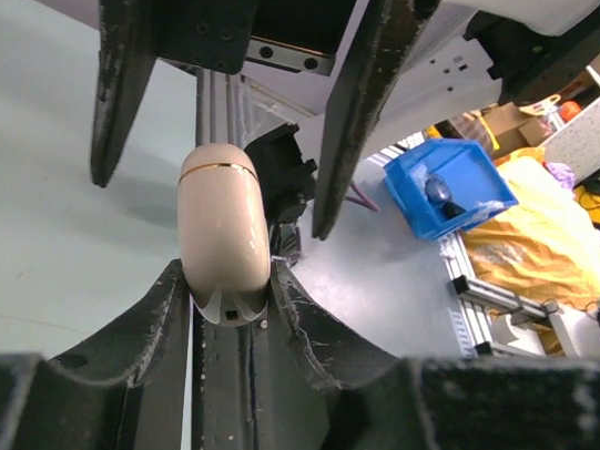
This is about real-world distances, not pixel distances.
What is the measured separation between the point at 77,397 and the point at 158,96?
64.3cm

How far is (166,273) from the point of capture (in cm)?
13.1

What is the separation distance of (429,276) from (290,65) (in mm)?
688

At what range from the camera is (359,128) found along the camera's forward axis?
0.155 meters

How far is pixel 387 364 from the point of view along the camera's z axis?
75mm

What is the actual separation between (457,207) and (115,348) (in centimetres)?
96.7

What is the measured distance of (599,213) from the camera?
3.816 meters

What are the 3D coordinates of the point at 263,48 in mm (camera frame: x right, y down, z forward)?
(-16, -76, 202)

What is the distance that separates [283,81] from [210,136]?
0.219m

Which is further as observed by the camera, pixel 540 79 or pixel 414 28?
pixel 540 79

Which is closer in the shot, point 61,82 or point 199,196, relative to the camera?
point 199,196

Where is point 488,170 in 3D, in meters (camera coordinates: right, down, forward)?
(0.364, -0.109, 0.987)

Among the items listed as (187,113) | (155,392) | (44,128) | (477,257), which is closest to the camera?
(155,392)

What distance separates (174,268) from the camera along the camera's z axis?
0.132m

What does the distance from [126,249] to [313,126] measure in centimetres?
23.1

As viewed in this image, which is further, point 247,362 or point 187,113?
point 187,113

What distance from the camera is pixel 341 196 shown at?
15.7 centimetres

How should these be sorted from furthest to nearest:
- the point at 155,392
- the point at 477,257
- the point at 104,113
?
the point at 477,257
the point at 104,113
the point at 155,392

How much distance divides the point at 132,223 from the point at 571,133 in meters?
3.716

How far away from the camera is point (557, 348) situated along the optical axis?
0.976 meters

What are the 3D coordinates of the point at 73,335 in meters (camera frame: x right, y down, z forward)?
(-0.199, 0.097, 0.400)

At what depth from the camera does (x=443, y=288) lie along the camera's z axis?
84.6cm

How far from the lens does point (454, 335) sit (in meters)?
0.795
